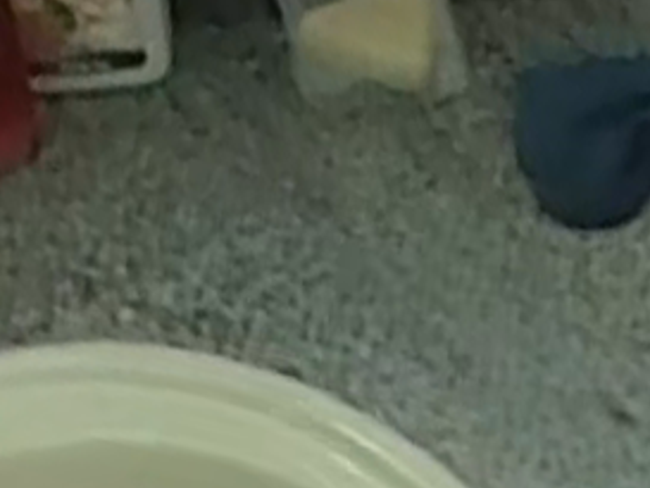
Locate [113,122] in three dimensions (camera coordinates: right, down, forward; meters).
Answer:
(-0.112, -0.064, 0.945)

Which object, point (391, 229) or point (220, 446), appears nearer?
point (220, 446)

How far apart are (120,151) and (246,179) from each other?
7.5 centimetres

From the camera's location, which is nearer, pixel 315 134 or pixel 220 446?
pixel 220 446

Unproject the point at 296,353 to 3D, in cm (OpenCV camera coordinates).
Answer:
(-1.3, 5.0, 81.7)

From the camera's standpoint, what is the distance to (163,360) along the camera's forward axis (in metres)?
0.802

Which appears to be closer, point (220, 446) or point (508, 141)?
point (220, 446)

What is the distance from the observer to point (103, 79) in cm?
94.5

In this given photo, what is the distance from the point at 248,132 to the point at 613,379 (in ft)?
0.773

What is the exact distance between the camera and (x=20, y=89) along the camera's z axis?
35.09 inches

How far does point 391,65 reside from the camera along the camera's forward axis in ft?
3.059

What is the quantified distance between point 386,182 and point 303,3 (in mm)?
124

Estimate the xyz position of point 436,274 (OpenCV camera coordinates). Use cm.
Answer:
(5.3, 1.5, 84.5)

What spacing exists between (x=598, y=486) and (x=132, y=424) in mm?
206

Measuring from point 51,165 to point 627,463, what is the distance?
336 millimetres

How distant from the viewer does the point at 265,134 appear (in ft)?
2.988

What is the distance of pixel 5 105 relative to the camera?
0.892 metres

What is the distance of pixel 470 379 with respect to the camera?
80.5 cm

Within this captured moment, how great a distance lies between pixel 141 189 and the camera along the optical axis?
905 millimetres

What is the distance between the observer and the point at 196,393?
792mm

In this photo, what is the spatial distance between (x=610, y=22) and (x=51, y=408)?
39.1cm
